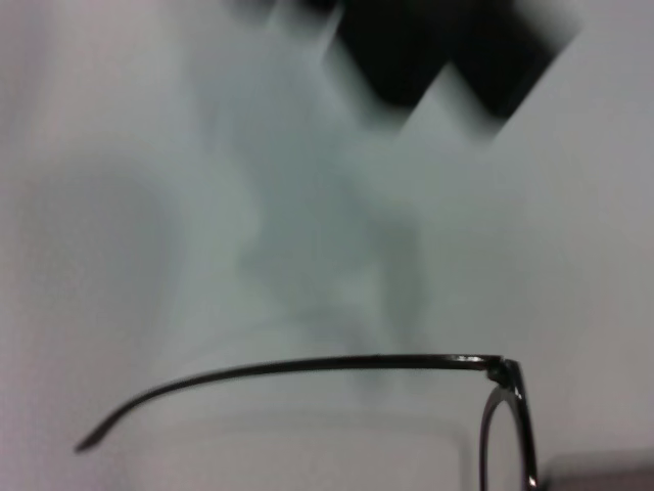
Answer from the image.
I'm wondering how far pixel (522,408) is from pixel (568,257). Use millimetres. 102 millimetres.
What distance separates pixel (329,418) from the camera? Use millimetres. 251 millimetres.
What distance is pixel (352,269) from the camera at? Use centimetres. 29.4 centimetres.
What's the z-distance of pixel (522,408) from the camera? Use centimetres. 28.1 centimetres.
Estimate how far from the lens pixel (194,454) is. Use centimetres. 22.7 centimetres.
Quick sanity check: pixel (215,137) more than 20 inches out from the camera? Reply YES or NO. NO.
